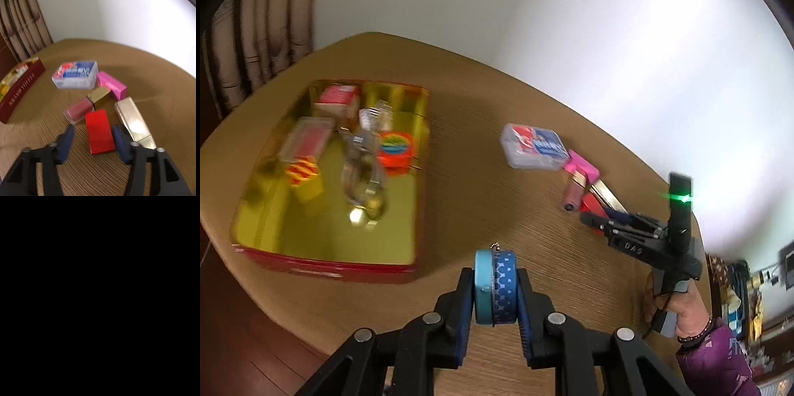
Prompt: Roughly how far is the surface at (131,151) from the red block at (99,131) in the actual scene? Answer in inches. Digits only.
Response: 2.0

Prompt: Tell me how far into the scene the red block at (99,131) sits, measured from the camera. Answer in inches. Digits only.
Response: 4.2

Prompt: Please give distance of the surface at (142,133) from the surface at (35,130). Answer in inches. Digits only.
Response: 7.0

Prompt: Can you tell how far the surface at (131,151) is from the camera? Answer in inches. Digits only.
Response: 2.5

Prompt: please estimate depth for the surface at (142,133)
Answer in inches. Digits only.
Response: 3.8

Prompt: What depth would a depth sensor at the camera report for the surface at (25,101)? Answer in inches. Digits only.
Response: 7.7

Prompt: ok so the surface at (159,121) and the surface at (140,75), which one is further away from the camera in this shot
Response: surface at (140,75)

